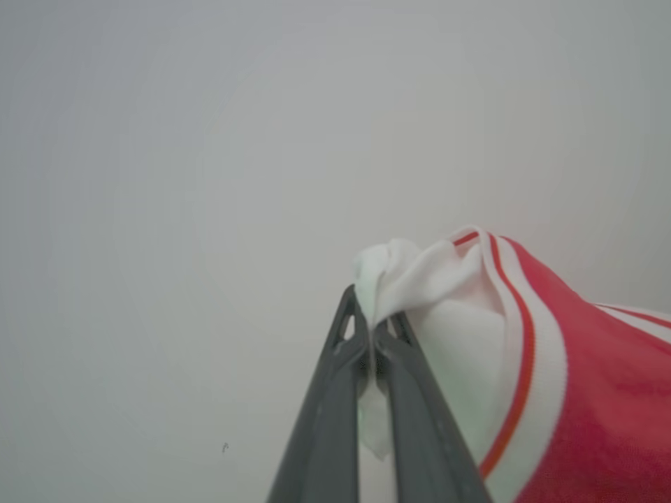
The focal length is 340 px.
**Question:** Where along the depth axis is the surface at (179,388), counting from the camera (cm)? Digits only.
**Answer:** 29.6

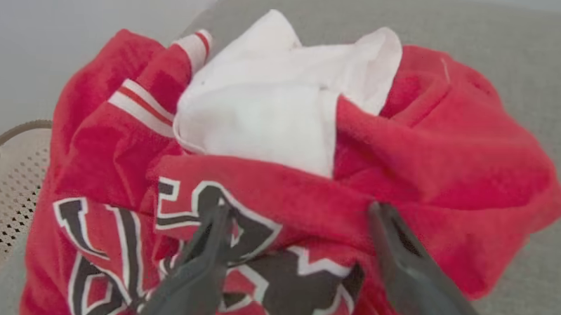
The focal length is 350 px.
**Question:** Where along the depth axis is the surface at (43,8), counting from the camera (cm)? Digits only.
**Answer:** 57.7

